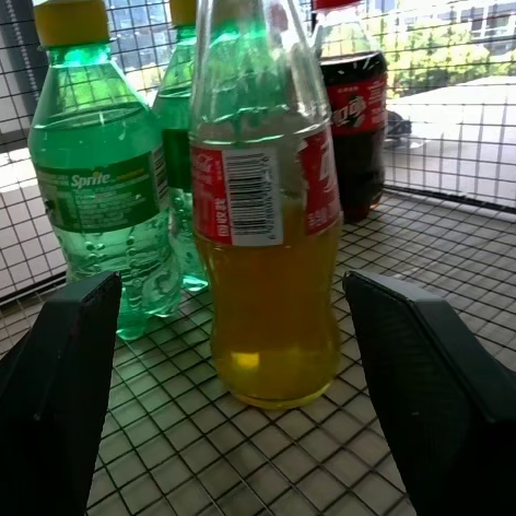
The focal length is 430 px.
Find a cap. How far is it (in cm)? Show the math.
Pixel: (68, 21)
Edges: (35, 23), (107, 17)
Size in the image = √((107 - 35)² + (23 - 17)²) = 72 px
Real size ≈ 3.0 cm
Depth = focal length · real size / size in the image = 430 · 3.0 / 72 = 17.9 cm
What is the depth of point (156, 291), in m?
0.236
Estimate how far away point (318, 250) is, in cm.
15.5
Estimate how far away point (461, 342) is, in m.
0.066
